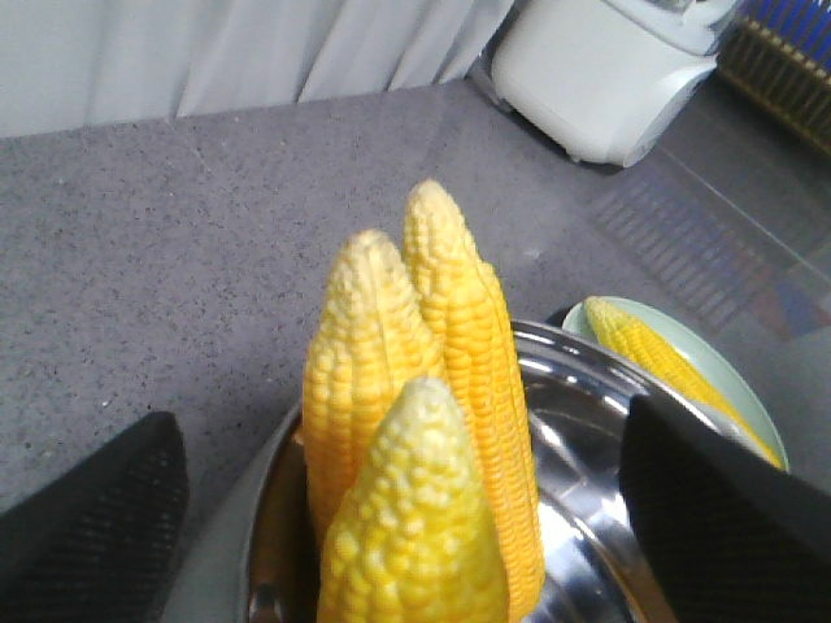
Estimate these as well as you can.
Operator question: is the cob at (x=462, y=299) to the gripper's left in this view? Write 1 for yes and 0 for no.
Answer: 0
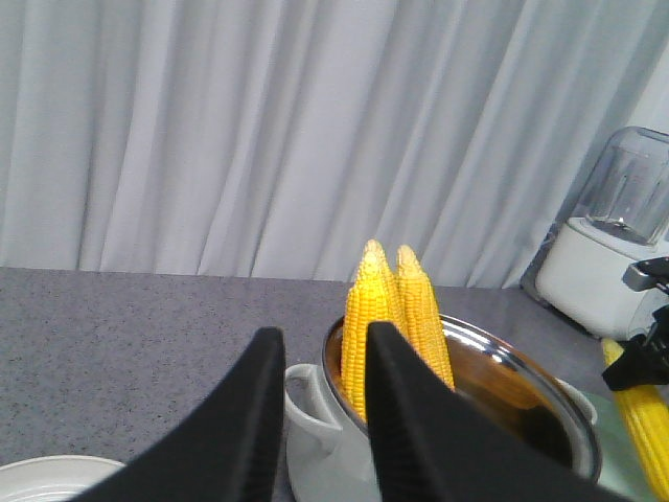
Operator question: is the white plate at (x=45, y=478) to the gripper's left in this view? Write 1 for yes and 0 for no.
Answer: 1
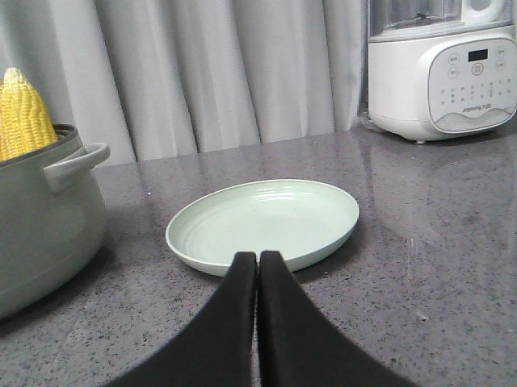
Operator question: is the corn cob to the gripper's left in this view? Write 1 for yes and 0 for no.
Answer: 1
